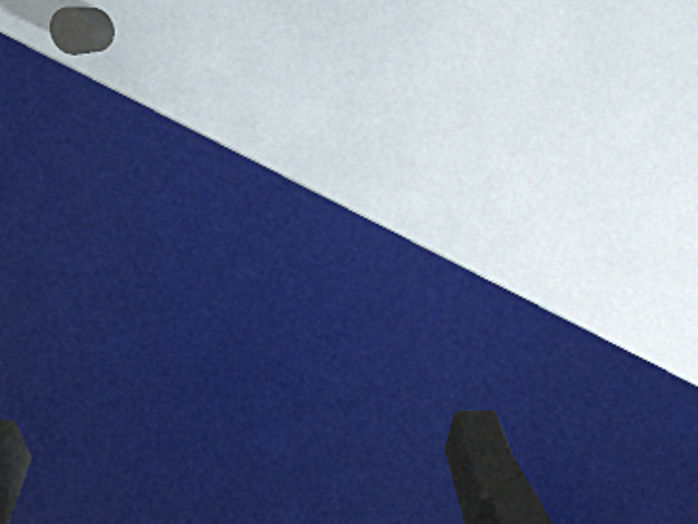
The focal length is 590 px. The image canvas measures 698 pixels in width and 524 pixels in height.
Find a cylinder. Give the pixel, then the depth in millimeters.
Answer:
[81,29], 276 millimeters

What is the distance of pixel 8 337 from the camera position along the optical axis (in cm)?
136.5

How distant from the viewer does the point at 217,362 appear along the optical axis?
138.6 cm

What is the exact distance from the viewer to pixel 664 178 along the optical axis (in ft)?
1.102

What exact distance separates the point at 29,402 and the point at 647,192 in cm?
153.6

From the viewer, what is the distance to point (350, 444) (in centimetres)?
147.5

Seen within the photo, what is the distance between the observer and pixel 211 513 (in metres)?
1.574

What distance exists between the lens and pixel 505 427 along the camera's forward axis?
1448mm

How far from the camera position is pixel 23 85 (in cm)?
113.2

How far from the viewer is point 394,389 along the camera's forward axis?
1.410 metres

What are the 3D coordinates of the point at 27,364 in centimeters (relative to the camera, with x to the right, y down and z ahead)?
(-81.2, 25.9, 139.5)

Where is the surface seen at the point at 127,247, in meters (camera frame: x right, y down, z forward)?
(-0.503, -0.032, 1.271)
